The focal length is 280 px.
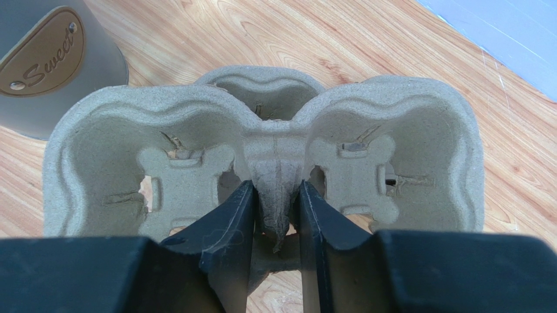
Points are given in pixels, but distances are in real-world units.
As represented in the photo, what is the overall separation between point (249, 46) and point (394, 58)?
0.148 meters

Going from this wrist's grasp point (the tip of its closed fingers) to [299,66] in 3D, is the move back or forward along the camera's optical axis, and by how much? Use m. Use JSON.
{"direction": "forward", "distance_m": 0.118}

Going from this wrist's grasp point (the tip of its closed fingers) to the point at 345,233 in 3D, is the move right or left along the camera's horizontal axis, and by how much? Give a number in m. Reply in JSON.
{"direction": "right", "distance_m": 0.021}

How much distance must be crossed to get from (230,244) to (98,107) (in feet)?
0.307

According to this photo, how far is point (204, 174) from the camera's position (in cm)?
16.5

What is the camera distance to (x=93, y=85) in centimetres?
19.4

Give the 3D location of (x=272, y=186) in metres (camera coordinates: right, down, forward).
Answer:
(-0.001, 0.014, 0.124)

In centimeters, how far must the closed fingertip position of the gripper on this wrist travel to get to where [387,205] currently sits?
7.8

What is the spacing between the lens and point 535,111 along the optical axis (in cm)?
29.5

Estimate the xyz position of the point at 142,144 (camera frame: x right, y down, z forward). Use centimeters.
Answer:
(-7.2, -0.6, 15.1)

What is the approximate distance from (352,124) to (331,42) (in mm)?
160

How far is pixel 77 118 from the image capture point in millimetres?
123

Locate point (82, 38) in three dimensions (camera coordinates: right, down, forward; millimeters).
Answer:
(-115, -70, 167)

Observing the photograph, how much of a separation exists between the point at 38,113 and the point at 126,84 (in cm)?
7.5

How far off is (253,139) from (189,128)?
0.115 ft

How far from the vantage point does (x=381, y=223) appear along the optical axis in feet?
0.583

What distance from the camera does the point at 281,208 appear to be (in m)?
0.124

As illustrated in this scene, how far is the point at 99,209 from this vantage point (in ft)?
0.448

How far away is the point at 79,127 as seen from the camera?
4.91 inches

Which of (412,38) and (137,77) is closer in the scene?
(137,77)

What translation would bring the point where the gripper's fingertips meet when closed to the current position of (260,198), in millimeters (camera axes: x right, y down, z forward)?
(-6, 2, -24)

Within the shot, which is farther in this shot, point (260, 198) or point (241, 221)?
point (260, 198)

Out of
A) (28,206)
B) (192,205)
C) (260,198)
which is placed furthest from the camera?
(28,206)

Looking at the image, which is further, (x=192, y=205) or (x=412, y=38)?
(x=412, y=38)

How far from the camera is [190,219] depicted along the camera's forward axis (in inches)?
6.42

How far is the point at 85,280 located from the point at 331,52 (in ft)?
0.921

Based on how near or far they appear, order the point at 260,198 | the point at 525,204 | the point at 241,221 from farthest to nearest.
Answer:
the point at 525,204 → the point at 260,198 → the point at 241,221
